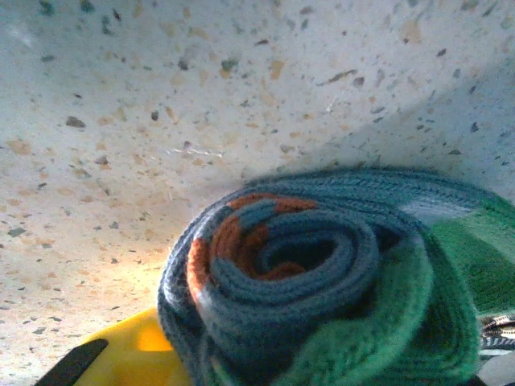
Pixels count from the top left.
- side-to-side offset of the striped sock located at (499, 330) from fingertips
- right by 0.148 metres
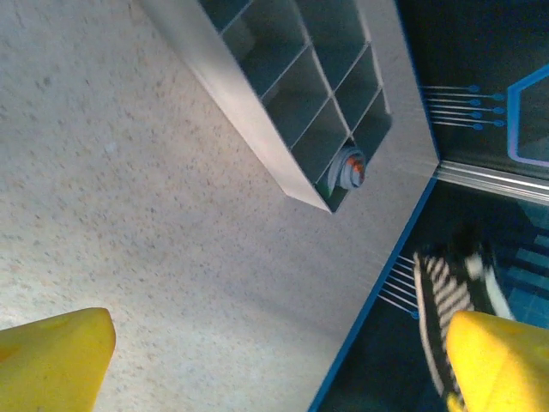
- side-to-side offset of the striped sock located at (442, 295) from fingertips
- right by 0.106 metres
